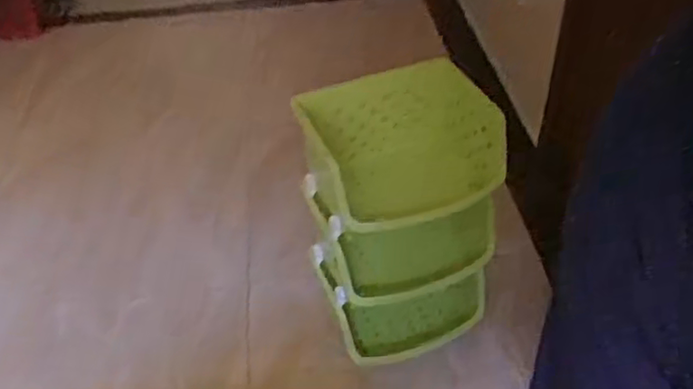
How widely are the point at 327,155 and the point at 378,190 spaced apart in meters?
0.145

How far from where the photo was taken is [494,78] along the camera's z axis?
4.557 ft

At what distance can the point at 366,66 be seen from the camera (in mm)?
2833

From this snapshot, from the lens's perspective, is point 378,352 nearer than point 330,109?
No

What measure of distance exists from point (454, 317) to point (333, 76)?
117.5cm

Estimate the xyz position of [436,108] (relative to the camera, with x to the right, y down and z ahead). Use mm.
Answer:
(198, -190, 1488)

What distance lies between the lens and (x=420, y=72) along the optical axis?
146.9 cm

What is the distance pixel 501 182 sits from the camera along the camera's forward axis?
53.26 inches

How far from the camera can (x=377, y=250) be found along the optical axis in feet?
4.898

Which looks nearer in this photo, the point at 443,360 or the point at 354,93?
the point at 354,93

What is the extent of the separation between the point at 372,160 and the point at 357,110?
0.120m

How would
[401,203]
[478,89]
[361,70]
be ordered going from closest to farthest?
[478,89] → [401,203] → [361,70]

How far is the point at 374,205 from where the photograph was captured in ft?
5.035

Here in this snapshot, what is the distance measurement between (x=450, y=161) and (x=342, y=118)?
0.261m

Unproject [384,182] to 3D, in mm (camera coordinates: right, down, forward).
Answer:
(85, -28, 1538)

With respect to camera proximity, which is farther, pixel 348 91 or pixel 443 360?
pixel 443 360

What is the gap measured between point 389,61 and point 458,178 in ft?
4.952

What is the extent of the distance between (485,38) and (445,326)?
2.649 feet

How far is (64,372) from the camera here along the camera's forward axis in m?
2.439

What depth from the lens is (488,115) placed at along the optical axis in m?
1.407

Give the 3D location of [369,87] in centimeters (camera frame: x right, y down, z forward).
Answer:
(5.0, -23.1, 145.9)

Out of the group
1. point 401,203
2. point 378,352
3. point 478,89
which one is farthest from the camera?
point 378,352

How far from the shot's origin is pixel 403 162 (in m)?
1.523
